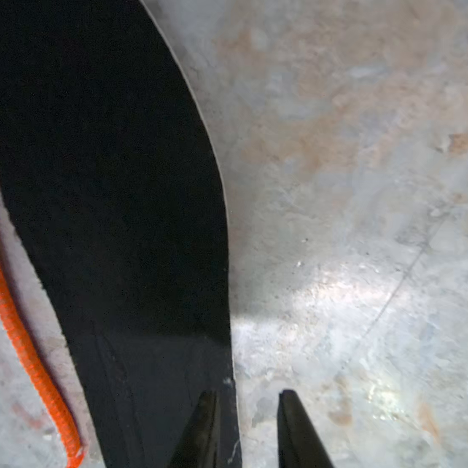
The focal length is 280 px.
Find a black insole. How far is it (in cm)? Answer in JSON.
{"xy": [106, 168], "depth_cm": 10.0}
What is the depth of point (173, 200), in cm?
10.3
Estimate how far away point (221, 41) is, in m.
0.09
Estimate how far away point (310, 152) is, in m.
0.10
